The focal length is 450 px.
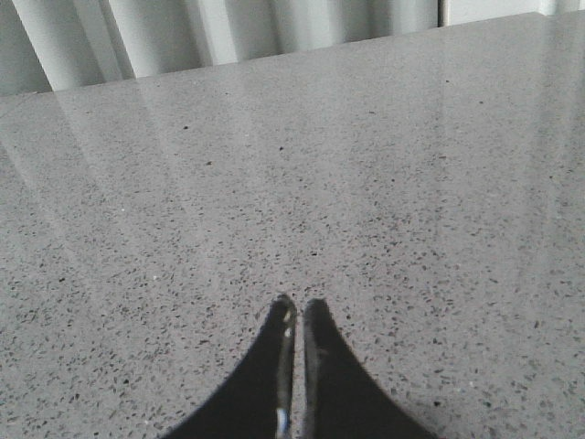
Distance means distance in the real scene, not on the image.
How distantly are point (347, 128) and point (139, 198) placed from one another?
0.176 metres

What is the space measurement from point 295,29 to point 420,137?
1.109ft

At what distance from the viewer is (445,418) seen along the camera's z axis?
0.160 metres

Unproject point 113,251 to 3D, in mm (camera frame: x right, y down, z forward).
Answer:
(-114, 26, 282)

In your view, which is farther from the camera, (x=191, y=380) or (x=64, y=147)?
(x=64, y=147)

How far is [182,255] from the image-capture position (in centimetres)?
26.6

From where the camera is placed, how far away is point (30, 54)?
0.633 metres

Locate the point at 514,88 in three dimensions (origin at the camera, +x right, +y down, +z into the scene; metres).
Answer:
(0.188, -0.105, 0.388)

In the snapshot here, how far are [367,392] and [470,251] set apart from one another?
0.173m

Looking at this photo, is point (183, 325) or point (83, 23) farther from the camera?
point (83, 23)

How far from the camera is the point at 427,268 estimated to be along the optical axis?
8.81 inches

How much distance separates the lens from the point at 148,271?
0.850 ft

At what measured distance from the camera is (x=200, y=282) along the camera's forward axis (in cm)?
24.4

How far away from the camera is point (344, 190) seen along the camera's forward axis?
0.296 m

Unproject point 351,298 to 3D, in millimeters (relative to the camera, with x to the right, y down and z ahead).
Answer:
(27, 43, 215)

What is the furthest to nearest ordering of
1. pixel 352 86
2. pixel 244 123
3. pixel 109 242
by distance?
pixel 352 86 > pixel 244 123 > pixel 109 242

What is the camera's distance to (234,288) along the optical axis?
0.235 m

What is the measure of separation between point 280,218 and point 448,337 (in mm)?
129

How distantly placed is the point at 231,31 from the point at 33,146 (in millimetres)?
286

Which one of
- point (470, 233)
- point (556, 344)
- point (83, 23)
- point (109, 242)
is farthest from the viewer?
point (83, 23)

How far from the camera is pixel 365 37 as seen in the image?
2.006 feet

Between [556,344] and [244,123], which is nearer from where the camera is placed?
[556,344]

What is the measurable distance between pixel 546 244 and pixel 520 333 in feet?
0.201
